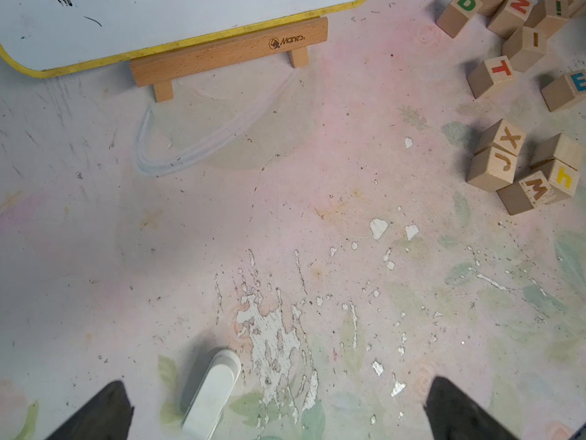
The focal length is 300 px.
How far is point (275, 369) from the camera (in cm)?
27.7
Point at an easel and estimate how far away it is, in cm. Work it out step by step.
Pixel: (155, 70)
Opposite edges: (136, 83), (326, 39)
Span in the image = √((326 - 136)² + (83 - 39)²) = 195 px
Actual span ≈ 18.7 cm
Distance from the camera = focal length · actual span / span in the image = 300 · 18.7 / 195 = 28.8 cm
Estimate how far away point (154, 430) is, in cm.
26.0
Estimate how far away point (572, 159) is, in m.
0.314
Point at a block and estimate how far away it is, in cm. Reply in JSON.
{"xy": [573, 86], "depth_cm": 33.4}
